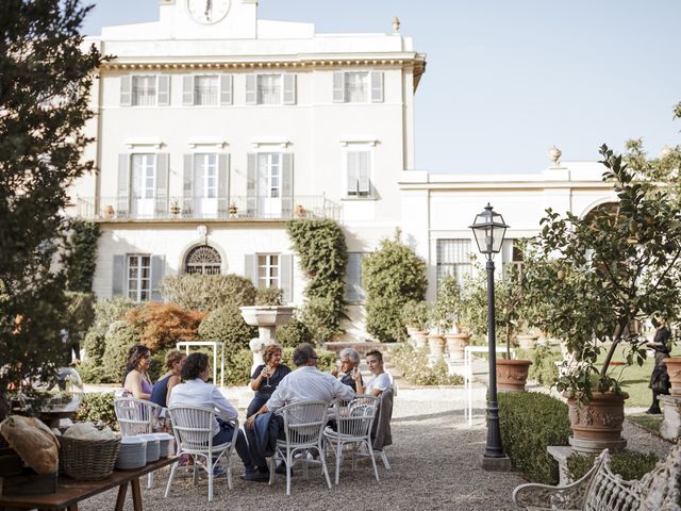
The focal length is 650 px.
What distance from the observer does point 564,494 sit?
389 cm

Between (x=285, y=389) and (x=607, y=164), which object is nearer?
(x=607, y=164)

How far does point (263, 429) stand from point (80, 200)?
59.0 feet

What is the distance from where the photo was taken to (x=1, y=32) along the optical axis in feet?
9.46

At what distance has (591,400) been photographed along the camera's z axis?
472 cm

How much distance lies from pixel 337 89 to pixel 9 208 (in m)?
19.6

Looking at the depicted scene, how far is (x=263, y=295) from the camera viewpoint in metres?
17.4

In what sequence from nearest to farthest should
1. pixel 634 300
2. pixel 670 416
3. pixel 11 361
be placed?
pixel 11 361 < pixel 634 300 < pixel 670 416

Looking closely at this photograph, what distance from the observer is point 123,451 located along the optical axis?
3.56 metres

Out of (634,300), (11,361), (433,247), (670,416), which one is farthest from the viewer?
(433,247)

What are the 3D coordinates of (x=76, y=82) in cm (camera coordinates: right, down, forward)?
(-129, -84, 318)

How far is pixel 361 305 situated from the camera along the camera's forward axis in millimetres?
20688

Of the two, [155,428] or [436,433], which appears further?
[436,433]

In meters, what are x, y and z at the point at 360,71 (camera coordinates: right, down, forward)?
(0.66, -6.11, 21.69)

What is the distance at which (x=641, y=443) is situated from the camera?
7223mm

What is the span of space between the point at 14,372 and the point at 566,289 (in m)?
3.75

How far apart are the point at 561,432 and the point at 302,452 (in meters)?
2.30

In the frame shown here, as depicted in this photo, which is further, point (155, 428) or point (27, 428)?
point (155, 428)

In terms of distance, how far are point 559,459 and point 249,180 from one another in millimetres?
17766

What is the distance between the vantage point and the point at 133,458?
141 inches

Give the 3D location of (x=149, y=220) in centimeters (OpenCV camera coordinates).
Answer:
(-617, -112, 2106)

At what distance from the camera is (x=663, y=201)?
4.53 meters

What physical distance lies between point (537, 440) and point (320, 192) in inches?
638
